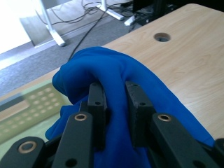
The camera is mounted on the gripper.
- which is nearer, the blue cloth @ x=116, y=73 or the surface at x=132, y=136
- I'd say the surface at x=132, y=136.
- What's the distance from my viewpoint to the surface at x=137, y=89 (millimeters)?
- Estimated at 93 mm.
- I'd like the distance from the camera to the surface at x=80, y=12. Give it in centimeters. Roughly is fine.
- The camera is 200 cm from the surface at x=80, y=12.
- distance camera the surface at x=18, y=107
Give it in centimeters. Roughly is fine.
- The surface at x=18, y=107 sits about 33 cm away.
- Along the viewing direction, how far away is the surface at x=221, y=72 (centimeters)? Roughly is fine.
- Looks like 37 cm.
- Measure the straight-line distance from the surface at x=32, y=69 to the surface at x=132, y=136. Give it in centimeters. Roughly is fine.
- I get 147 cm.
